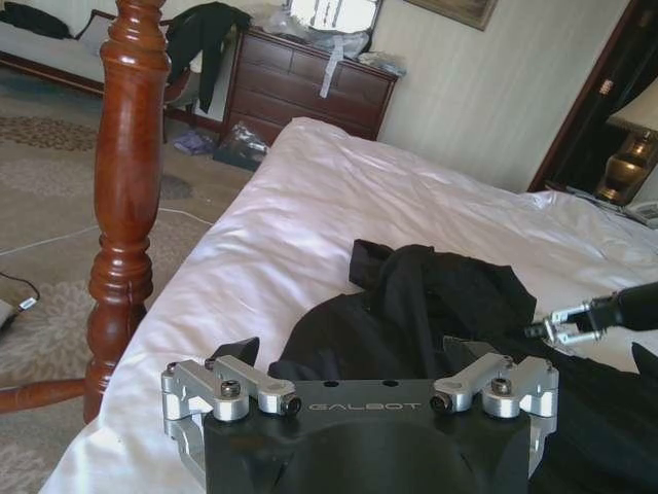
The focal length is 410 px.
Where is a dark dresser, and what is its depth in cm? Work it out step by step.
Location: (278, 76)
Edges: (231, 76), (381, 125)
Apparent span = √((381 - 231)² + (125 - 76)²) = 158 px
Real span ≈ 113.7 cm
Distance = focal length · real span / apparent span = 410 · 113.7 / 158 = 295.0 cm
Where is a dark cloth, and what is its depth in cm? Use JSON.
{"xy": [202, 26], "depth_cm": 245.6}
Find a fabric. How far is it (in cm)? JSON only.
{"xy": [327, 187], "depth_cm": 94.3}
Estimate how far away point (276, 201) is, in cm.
78.0
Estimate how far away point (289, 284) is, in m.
0.54
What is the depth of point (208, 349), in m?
0.39
